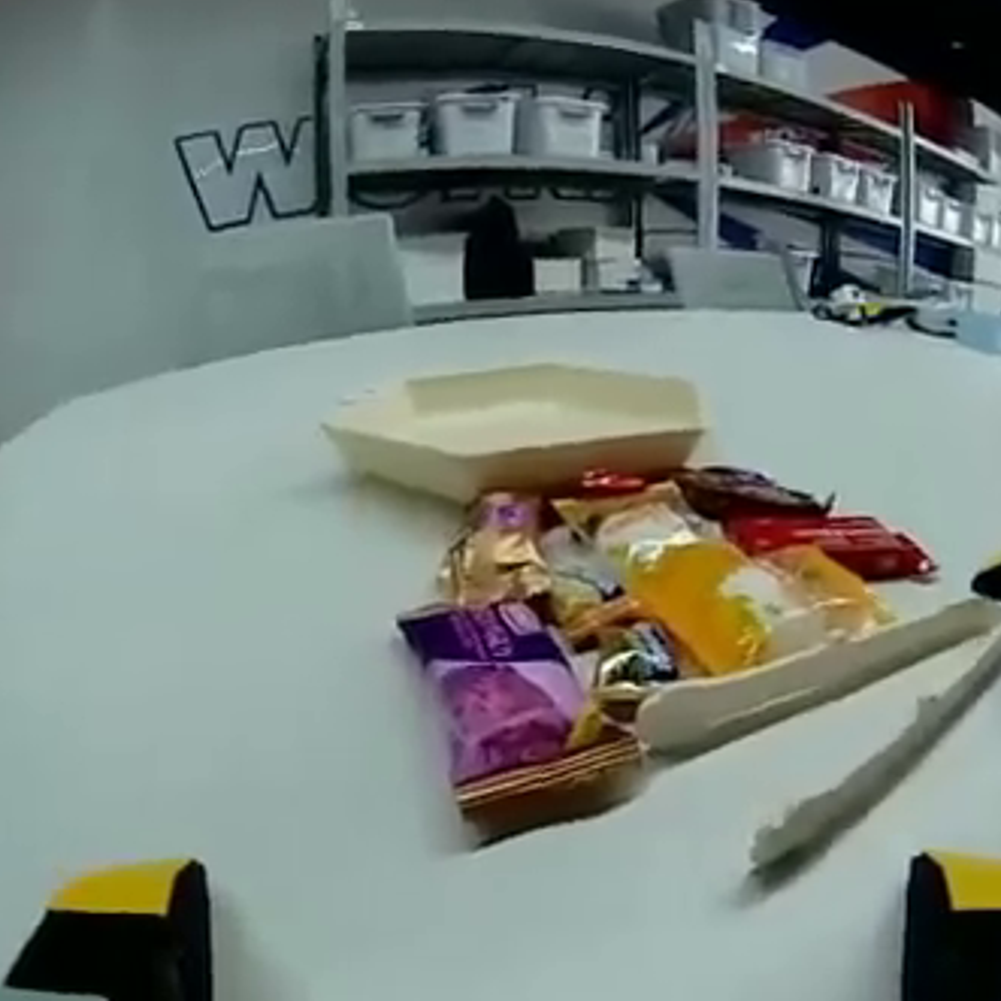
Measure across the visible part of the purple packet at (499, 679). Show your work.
Physical size ≈ 3.3 cm
Edge pixels: (442, 699), (565, 657)
Size in pixels = sqrt((565 - 442)^2 + (699 - 657)^2) = 130 px
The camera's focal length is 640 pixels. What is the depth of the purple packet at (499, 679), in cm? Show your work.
Depth = focal length * physical size / size in pixels = 640 * 3.3 / 130 = 16.2 cm
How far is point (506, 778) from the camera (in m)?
0.133
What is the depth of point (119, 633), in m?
0.206
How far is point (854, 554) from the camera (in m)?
0.223
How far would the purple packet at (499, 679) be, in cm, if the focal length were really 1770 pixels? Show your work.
Depth = focal length * physical size / size in pixels = 1770 * 3.3 / 130 = 44.9 cm
